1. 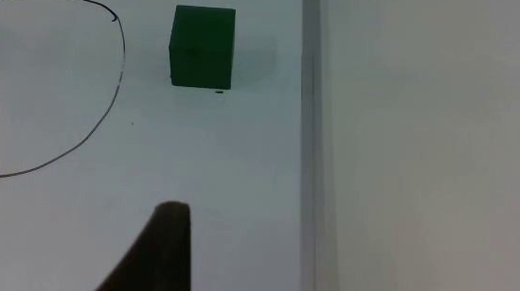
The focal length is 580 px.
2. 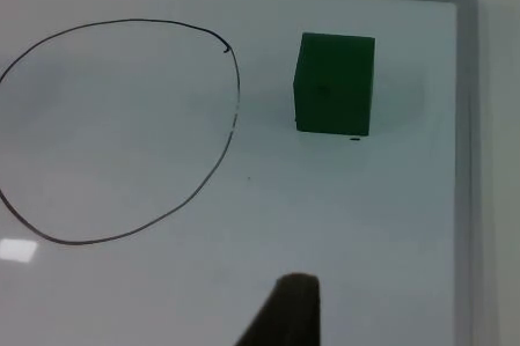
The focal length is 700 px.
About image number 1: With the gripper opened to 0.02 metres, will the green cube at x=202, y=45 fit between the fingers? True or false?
false

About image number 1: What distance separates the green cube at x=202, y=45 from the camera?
about 0.453 metres

